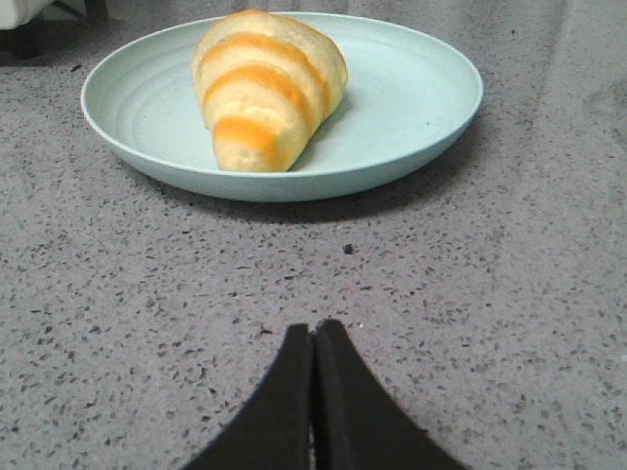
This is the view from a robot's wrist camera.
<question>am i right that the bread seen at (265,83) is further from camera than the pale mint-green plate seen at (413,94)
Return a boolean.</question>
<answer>False</answer>
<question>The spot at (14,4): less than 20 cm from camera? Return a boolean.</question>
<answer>False</answer>
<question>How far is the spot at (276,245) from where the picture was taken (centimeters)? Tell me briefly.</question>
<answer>That's 20.8 cm.</answer>
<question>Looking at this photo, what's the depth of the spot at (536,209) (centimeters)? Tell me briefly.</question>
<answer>It's 22.4 cm away.</answer>
